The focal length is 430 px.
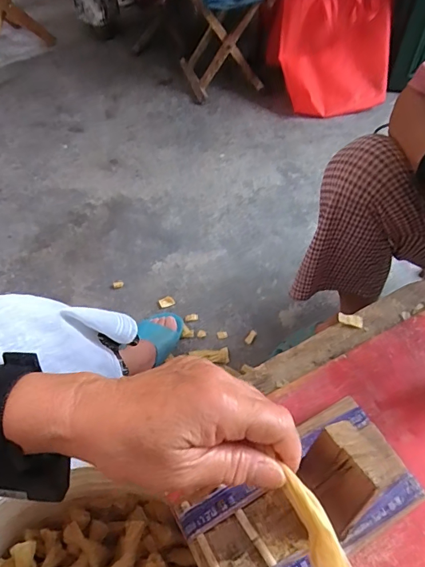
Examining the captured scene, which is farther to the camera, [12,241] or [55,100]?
[55,100]

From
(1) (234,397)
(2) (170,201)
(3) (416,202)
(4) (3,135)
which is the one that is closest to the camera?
(1) (234,397)

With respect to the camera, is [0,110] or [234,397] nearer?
[234,397]

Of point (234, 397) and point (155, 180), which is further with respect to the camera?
point (155, 180)

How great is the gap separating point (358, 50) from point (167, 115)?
0.66m

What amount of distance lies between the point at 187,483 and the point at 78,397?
0.08m

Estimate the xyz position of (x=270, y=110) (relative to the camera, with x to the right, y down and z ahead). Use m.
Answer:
(0.200, -0.598, 1.513)

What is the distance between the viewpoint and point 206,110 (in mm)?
1508

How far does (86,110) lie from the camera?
1459mm

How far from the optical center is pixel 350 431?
25.8 cm

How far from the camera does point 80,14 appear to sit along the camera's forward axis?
5.966 feet

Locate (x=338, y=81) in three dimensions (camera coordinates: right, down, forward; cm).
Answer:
(41.7, -67.0, 146.6)

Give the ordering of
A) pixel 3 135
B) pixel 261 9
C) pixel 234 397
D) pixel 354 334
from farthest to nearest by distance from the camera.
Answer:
pixel 261 9, pixel 3 135, pixel 354 334, pixel 234 397

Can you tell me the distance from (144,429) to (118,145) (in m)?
1.27

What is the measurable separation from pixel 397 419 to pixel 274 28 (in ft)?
5.08

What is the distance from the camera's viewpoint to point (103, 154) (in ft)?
4.31

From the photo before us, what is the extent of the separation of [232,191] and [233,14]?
2.066 feet

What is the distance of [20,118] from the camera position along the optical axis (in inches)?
54.69

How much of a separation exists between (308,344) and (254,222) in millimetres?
769

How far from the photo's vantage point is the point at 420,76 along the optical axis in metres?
0.61

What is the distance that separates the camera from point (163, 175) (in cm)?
127.3

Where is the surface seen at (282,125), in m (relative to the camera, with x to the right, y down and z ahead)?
(0.232, -0.530, 1.465)

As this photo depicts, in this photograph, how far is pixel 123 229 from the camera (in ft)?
3.70
